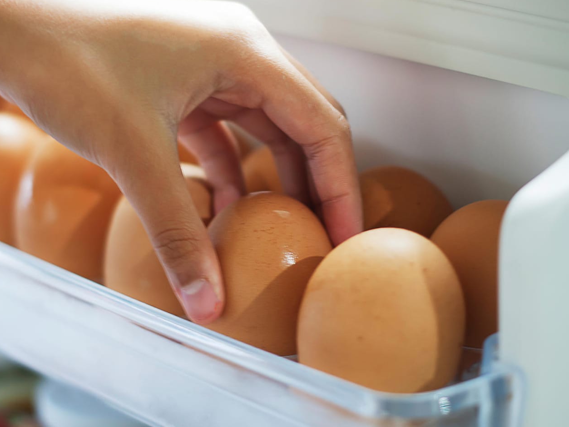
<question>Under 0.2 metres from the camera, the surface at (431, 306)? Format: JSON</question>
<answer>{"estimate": false}</answer>
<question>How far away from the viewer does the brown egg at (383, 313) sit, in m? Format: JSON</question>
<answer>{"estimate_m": 0.280}</answer>
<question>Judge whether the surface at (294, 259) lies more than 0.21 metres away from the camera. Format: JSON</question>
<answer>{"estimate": true}</answer>
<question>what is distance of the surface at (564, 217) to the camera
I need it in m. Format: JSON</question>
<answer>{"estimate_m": 0.270}</answer>
